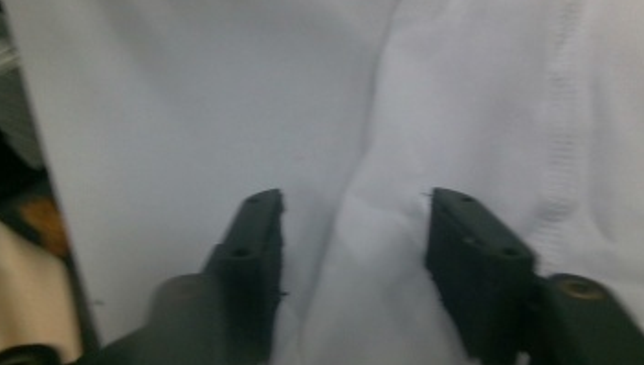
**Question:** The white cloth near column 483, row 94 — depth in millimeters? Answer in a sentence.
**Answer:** Relative to the camera, the white cloth near column 483, row 94 sits at a depth of 134 millimeters.

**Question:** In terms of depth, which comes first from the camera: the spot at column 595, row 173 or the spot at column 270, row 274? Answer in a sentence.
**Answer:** Of the spot at column 595, row 173 and the spot at column 270, row 274, nearest the camera position is the spot at column 270, row 274.

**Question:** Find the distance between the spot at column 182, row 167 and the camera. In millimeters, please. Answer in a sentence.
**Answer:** The camera is separated from the spot at column 182, row 167 by 126 millimeters.

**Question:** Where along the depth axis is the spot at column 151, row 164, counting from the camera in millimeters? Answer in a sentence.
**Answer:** The distance between the camera and the spot at column 151, row 164 comes out to 127 millimeters.

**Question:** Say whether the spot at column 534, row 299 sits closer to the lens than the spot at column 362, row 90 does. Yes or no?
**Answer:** yes

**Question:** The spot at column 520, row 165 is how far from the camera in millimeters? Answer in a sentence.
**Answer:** Judging by eye, the spot at column 520, row 165 is 123 millimeters from the camera.

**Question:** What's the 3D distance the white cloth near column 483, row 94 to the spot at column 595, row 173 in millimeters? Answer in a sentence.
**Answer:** The 3D distance between the white cloth near column 483, row 94 and the spot at column 595, row 173 comes to 42 millimeters.

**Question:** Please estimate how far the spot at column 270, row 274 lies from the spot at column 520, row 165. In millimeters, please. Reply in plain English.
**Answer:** Straight-line distance, the spot at column 270, row 274 to the spot at column 520, row 165: 87 millimeters.

